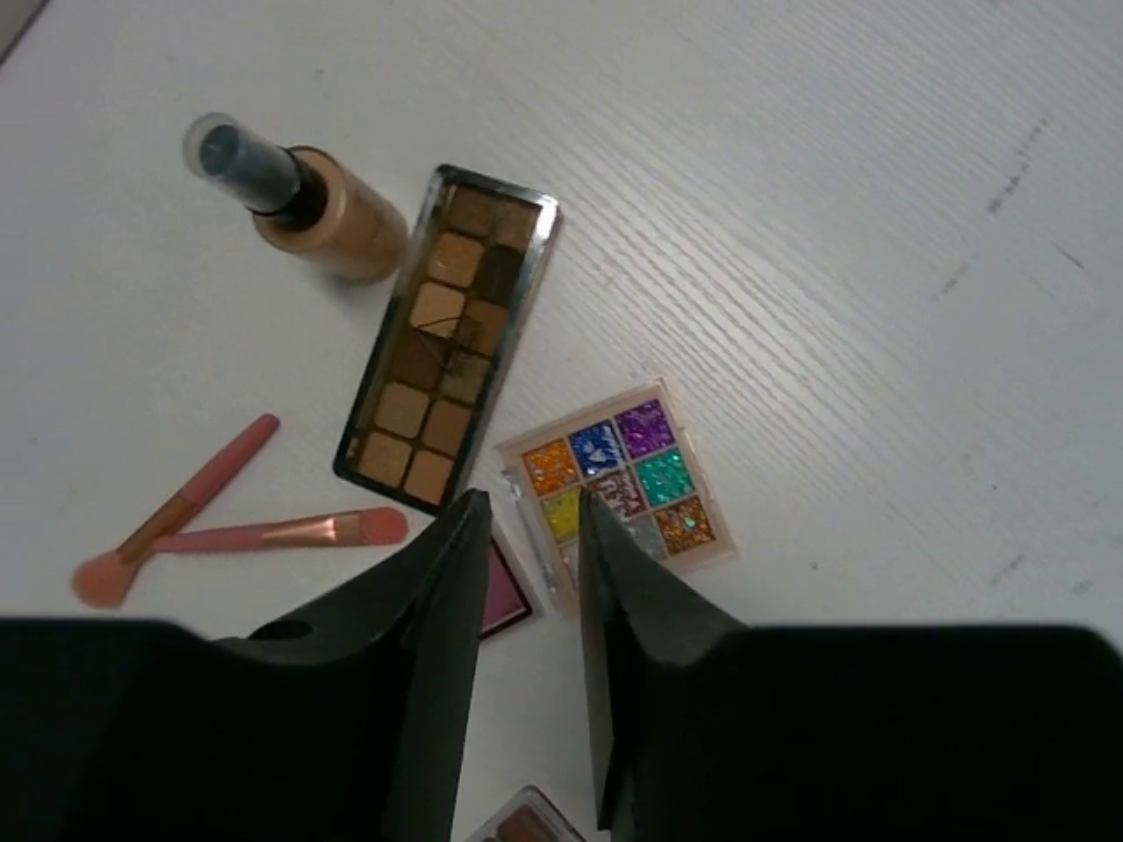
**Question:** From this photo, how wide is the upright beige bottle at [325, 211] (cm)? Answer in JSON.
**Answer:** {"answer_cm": 3.5}

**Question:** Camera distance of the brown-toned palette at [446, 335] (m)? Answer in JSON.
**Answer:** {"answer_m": 0.268}

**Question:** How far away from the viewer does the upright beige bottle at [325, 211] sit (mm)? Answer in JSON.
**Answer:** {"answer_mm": 226}

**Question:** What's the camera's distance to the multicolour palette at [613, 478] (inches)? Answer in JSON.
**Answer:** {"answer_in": 10.1}

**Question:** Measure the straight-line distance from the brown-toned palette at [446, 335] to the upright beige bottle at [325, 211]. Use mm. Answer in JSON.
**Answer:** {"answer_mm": 64}

